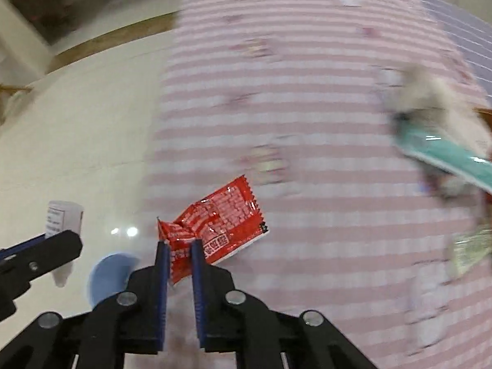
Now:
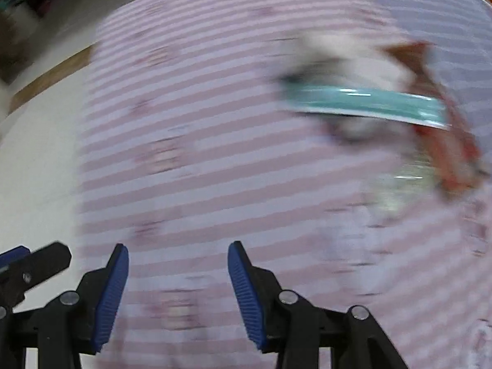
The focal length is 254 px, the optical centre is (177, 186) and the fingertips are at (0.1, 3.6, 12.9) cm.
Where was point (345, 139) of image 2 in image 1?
[437, 192]
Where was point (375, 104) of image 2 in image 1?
[467, 165]
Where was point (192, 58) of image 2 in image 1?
[295, 61]
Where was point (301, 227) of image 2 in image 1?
[390, 274]
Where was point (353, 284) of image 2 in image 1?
[417, 335]
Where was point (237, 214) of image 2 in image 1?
[336, 249]
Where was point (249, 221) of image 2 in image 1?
[346, 259]
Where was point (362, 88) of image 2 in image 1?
[459, 147]
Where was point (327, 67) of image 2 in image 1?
[430, 113]
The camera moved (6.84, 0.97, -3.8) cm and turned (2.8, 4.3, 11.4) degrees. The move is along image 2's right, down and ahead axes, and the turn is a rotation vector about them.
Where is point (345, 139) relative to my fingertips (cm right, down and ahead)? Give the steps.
Match in image 1: (437, 192)
Lens distortion: too large to triangulate
Depth ≈ 19.1 cm
Right of the camera ≈ 15.3 cm
Down from the camera ≈ -4.3 cm
From the fingertips = (right, down, depth) − fingertips = (15.3, -4.3, 19.1) − (0.1, 3.6, 12.9) = (15.2, -7.9, 6.2) cm
Is that point where the fingertips would close? no
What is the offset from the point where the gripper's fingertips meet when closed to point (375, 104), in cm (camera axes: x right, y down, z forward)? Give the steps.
Match in image 1: (467, 165)
Lens distortion: too large to triangulate
Depth ≈ 16.4 cm
Right of the camera ≈ 17.5 cm
Down from the camera ≈ -7.3 cm
From the fingertips = (right, down, depth) − fingertips = (17.5, -7.3, 16.4) − (0.1, 3.6, 12.9) = (17.4, -10.9, 3.5) cm
Is that point where the fingertips would close? no
